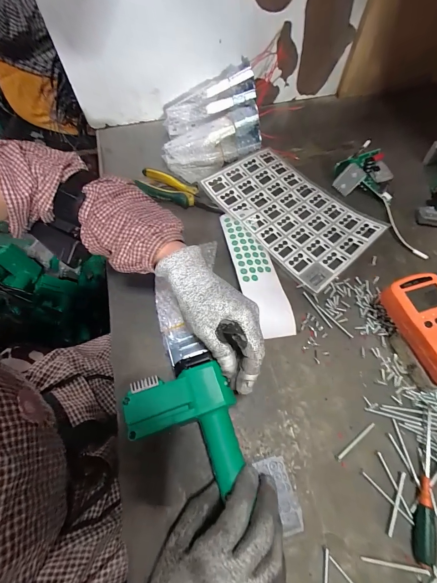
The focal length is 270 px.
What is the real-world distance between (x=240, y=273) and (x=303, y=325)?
115mm

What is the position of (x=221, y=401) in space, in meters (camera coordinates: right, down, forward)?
(0.003, 0.116, 0.287)

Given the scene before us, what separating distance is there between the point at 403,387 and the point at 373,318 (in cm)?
9.2

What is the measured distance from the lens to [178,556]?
237 millimetres

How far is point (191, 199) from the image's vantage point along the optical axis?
1.512 ft

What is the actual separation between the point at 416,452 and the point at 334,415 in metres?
0.093

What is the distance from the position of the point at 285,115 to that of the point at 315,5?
17.3 cm

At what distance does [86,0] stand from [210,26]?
0.606 feet

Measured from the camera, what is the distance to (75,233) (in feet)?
1.074

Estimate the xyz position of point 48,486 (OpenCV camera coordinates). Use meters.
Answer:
(-0.170, 0.195, 0.273)

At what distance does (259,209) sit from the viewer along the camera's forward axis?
458mm

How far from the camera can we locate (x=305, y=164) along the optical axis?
1.702 ft

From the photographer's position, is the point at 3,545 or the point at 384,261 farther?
the point at 384,261

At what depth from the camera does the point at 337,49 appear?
0.528m

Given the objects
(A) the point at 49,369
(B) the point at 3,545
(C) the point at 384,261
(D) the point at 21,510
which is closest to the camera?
(B) the point at 3,545

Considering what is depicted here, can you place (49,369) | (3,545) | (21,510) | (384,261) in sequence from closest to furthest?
1. (3,545)
2. (21,510)
3. (384,261)
4. (49,369)

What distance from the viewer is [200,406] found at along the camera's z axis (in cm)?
28.5

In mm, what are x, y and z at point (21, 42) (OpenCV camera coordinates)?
(-571, -722, 792)

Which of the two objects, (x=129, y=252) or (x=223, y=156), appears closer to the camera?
(x=129, y=252)

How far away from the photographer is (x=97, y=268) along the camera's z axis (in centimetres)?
96.8

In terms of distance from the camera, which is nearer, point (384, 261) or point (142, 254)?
point (142, 254)

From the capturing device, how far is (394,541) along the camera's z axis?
27.2 centimetres

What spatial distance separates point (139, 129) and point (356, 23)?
449mm
